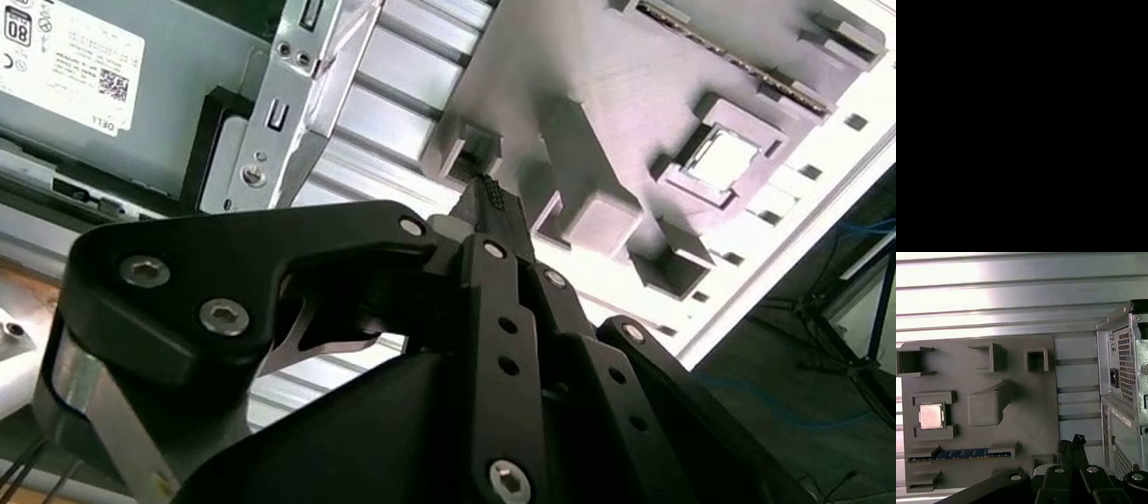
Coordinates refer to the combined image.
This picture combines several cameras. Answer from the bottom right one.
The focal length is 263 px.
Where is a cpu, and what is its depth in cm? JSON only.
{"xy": [932, 415], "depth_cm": 35.8}
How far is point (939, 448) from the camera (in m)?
0.366
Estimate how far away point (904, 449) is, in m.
0.368
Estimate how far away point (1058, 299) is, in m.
0.386
